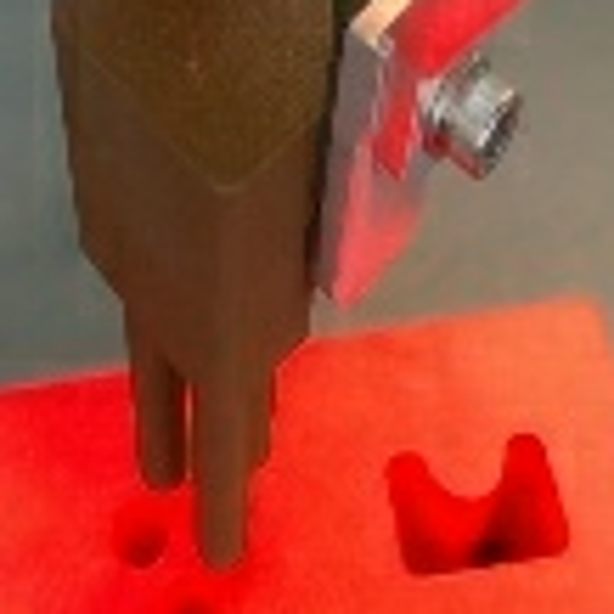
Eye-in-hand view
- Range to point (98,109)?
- 12.7 cm
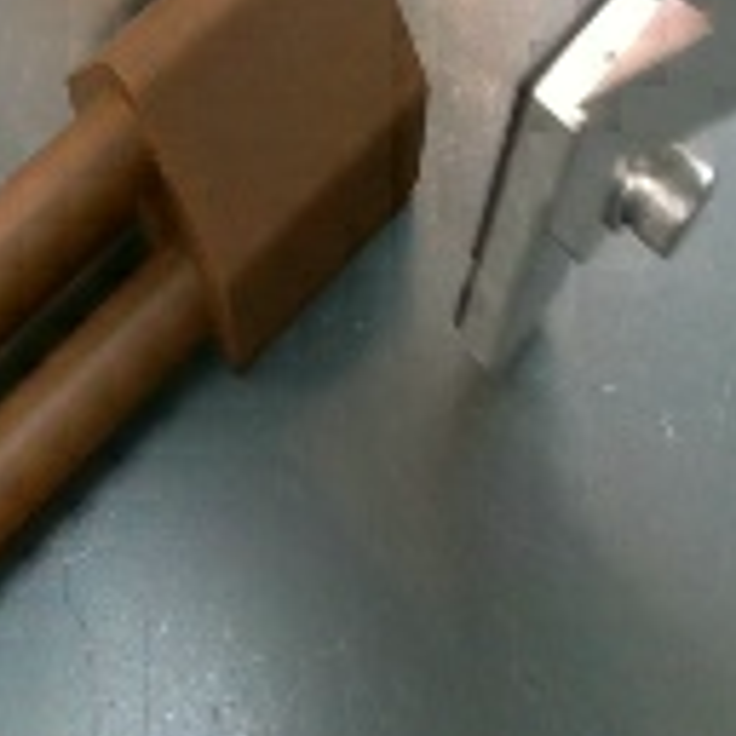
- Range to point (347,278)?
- 14.7 cm
